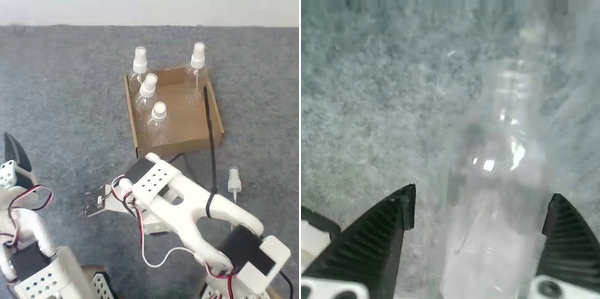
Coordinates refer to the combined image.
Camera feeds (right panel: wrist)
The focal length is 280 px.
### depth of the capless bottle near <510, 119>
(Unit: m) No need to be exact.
Somewhere near 0.12 meters.

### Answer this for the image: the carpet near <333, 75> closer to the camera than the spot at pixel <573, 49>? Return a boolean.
False

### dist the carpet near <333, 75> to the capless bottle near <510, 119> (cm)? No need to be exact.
Estimated: 8 centimeters.

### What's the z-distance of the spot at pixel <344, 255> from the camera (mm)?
Estimated at 87 millimeters.

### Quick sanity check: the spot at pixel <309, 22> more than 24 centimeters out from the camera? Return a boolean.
False

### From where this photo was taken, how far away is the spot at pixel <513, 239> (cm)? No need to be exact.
The spot at pixel <513, 239> sits about 16 centimeters away.

